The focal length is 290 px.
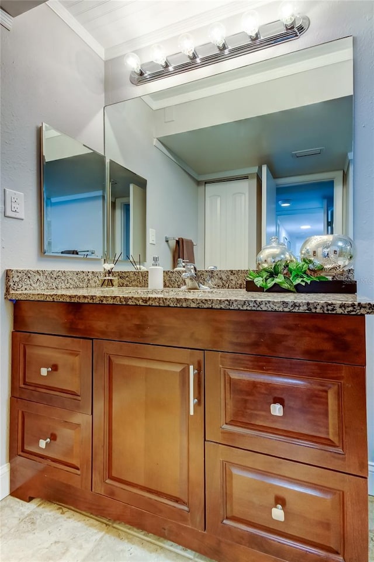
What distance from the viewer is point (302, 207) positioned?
137cm

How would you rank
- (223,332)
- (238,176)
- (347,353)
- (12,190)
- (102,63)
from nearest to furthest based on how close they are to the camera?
(347,353)
(223,332)
(12,190)
(238,176)
(102,63)

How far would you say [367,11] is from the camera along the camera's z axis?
4.12 ft

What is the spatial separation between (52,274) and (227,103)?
1257 millimetres

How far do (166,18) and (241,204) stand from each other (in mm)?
1107

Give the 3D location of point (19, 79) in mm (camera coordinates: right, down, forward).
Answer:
(-756, -912, 1303)

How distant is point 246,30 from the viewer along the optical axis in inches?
55.2

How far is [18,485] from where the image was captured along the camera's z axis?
1.22 metres

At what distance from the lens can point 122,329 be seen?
99cm

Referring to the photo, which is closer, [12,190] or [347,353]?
[347,353]

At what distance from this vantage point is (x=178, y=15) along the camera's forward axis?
1.55 metres

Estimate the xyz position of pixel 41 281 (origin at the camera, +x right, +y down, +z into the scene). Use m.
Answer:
(-0.69, 0.00, 1.38)

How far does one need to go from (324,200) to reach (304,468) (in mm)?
1094

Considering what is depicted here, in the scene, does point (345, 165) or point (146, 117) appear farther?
point (146, 117)

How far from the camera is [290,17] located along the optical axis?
1328mm

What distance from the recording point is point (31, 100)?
1.35 metres

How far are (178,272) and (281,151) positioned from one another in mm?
810

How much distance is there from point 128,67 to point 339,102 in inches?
48.5

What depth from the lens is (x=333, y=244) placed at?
1236mm

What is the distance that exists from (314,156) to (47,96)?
1342 millimetres

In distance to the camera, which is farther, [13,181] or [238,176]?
[238,176]

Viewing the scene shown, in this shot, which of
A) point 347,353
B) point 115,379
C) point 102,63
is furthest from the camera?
point 102,63

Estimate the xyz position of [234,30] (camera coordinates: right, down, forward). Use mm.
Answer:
(243, -1294, 1490)
